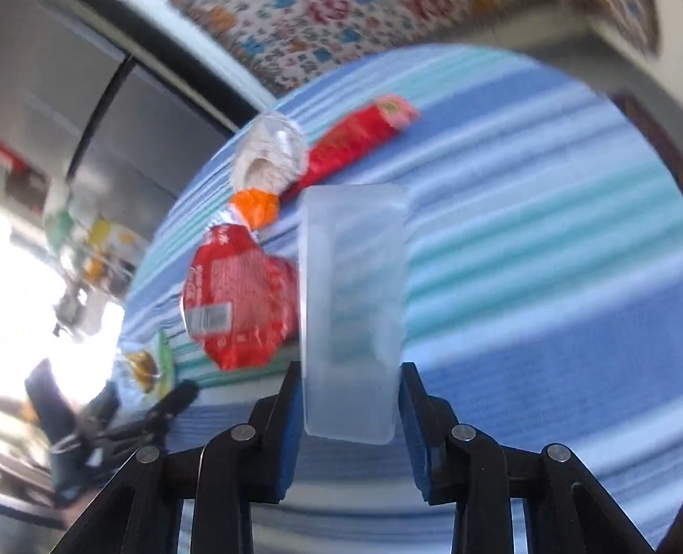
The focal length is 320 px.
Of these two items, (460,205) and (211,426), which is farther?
(211,426)

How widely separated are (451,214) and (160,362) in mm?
242

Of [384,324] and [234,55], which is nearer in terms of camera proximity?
[384,324]

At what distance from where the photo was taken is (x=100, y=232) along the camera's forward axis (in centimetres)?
136.6

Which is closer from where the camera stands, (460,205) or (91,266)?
(460,205)

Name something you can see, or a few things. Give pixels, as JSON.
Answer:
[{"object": "clear plastic tray", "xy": [353, 309]}]

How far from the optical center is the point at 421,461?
7.2cm

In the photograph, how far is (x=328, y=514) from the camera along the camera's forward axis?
11.3cm

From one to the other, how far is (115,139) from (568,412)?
1.342 metres

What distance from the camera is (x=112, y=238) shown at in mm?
1411

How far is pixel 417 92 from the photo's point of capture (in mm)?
221

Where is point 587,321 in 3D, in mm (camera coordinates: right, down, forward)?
(93, 16, 95)

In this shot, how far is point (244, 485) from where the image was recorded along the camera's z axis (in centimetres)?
6.1

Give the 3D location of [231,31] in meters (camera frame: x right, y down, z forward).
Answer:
(-0.306, -0.684, 0.663)

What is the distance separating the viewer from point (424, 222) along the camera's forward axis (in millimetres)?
159

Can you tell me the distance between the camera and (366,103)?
253mm

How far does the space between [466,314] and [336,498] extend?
97 millimetres

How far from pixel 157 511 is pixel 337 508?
0.089 meters
